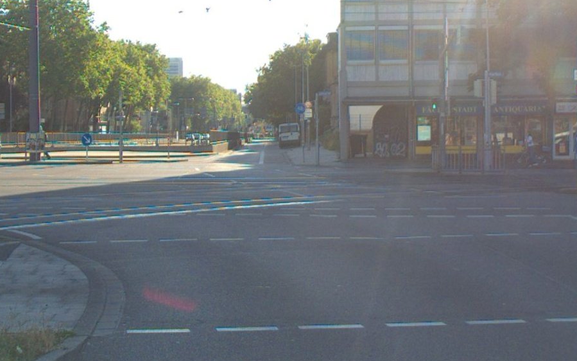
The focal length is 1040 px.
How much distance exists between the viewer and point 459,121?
55507 mm

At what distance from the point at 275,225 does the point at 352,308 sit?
7.78 meters

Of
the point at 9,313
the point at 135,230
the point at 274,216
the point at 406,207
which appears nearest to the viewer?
the point at 9,313

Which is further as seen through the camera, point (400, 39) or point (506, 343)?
point (400, 39)

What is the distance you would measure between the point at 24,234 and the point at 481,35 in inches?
1598

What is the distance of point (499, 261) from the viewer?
40.7 ft

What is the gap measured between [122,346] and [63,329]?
48 centimetres

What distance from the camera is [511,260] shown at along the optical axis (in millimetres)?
12662

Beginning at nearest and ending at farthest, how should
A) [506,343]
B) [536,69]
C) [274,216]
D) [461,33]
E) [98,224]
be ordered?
1. [506,343]
2. [98,224]
3. [274,216]
4. [461,33]
5. [536,69]

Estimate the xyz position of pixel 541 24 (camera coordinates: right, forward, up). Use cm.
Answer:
(1255, 5116, 739)

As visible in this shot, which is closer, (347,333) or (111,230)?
(347,333)

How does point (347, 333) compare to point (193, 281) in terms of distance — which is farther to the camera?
point (193, 281)

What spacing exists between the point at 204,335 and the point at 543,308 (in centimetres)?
316

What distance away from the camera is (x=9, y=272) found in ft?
36.6

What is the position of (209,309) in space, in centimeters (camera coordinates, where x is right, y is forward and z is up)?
(-68, 896, -105)

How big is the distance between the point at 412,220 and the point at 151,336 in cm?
1038

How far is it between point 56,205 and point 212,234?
778 centimetres

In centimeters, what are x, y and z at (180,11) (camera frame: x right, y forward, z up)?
(-379, 3596, 562)

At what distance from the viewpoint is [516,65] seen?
167 feet

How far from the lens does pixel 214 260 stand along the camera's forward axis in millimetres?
12296

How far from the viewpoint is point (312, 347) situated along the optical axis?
7.48 metres

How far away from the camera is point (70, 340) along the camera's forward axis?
24.7 feet

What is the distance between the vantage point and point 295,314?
29.0ft
